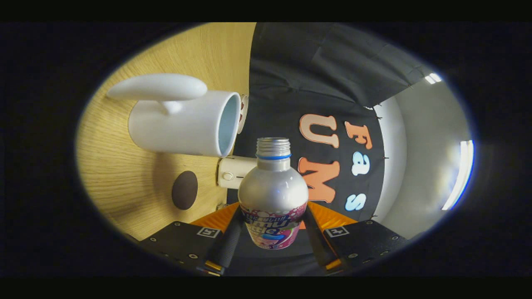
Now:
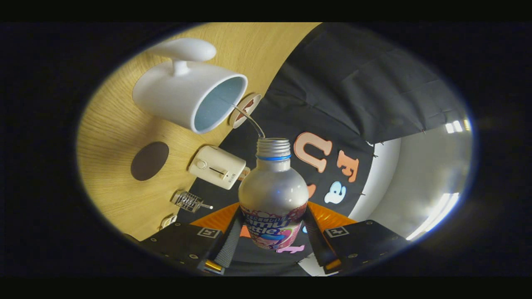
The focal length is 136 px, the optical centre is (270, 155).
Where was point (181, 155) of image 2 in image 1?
[207, 175]
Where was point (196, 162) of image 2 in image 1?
[223, 176]
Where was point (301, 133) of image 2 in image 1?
[302, 116]
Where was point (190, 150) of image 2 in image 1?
[212, 168]
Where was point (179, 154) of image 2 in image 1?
[205, 175]
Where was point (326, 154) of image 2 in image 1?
[334, 129]
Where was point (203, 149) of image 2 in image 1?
[222, 162]
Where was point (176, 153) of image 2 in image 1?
[202, 175]
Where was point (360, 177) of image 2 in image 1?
[376, 141]
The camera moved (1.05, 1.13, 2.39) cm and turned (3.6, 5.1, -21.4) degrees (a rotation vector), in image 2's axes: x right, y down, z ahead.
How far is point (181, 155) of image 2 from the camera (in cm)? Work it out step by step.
Same point in image 1: (207, 175)
Lens distortion: too large to triangulate
Depth by eye ≈ 31.2 cm
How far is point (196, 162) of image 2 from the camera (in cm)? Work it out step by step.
Same point in image 1: (223, 176)
Lens distortion: too large to triangulate
Depth by eye ≈ 40.1 cm
